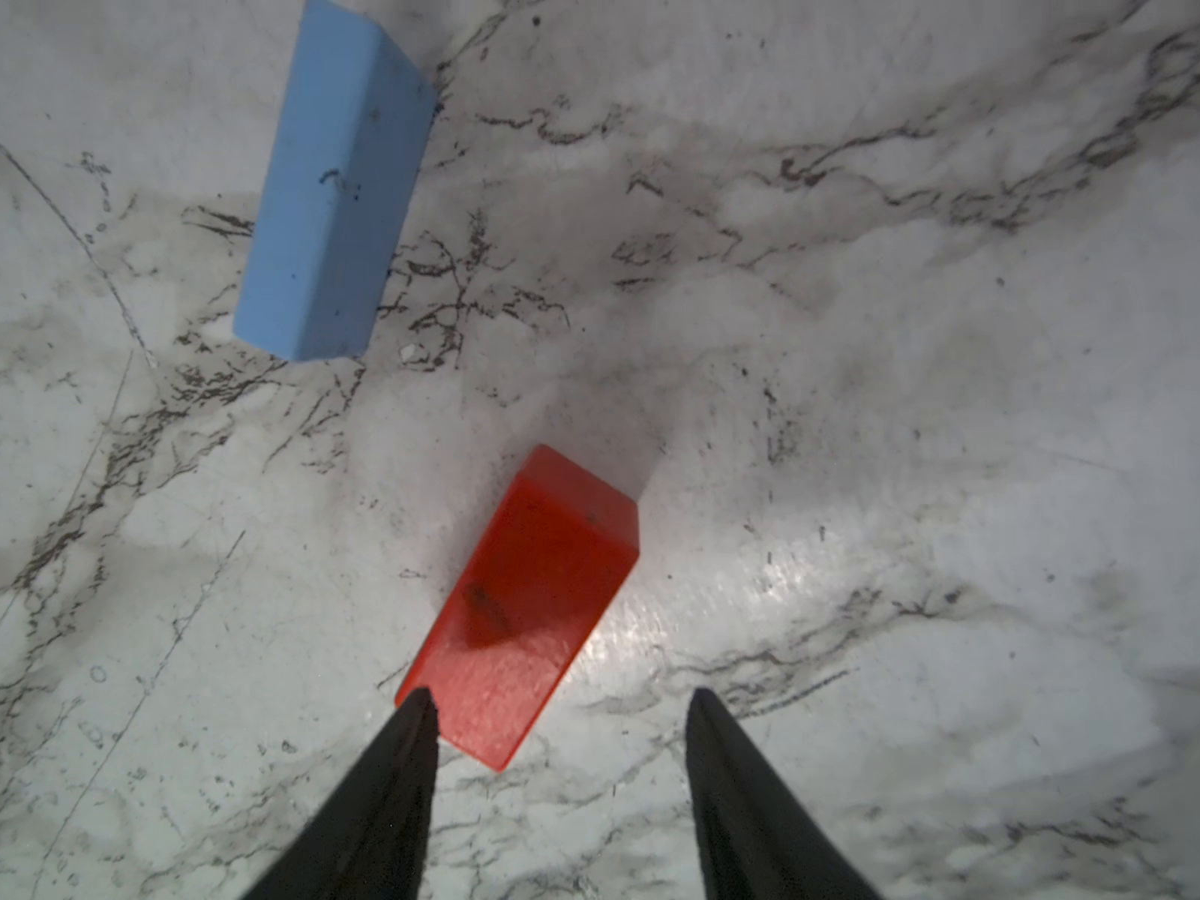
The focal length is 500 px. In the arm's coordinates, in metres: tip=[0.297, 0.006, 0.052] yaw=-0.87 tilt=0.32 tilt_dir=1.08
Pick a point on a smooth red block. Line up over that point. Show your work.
Smooth red block: at (534, 599)
Going straight down, the gripper lands at: (566, 678)
Offset right in the picture ≈ -0.006 m
Offset up in the picture ≈ 0.017 m
Picture right, in the arm's axes = (cos(yaw), sin(yaw)) = (cos(-0.87), sin(-0.87)) = (0.645, -0.764)
Picture up, in the arm's axes = (-sin(yaw), cos(yaw)) = (0.764, 0.645)
Move = offset right × picture right + offset up × picture up = -0.006 × (0.645, -0.764) + 0.017 × (0.764, 0.645) = (0.009, 0.016) m
Target = tip + move = (0.297, 0.006) + (0.009, 0.016) = (0.306, 0.022) m
Distance to move = √(0.009² + 0.016²) = 0.018 m
Lined up before moving (within 0.02 m)? 0.018 < 0.02, so yes
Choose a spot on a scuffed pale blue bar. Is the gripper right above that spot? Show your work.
Scuffed pale blue bar: at (333, 194)
Going straight down, the gripper lands at: (566, 678)
Offset right in the picture ≈ -0.043 m
Offset up in the picture ≈ 0.091 m
Picture right, in the arm's axes = (cos(yaw), sin(yaw)) = (cos(-0.87), sin(-0.87)) = (0.645, -0.764)
Picture up, in the arm's axes = (-sin(yaw), cos(yaw)) = (0.764, 0.645)
Move = offset right × picture right + offset up × picture up = -0.043 × (0.645, -0.764) + 0.091 × (0.764, 0.645) = (0.042, 0.092) m
Target = tip + move = (0.297, 0.006) + (0.042, 0.092) = (0.339, 0.098) m
Distance to move = √(0.042² + 0.092²) = 0.101 m
Lined up (within 0.02 m)? 0.101 ≥ 0.02, so no
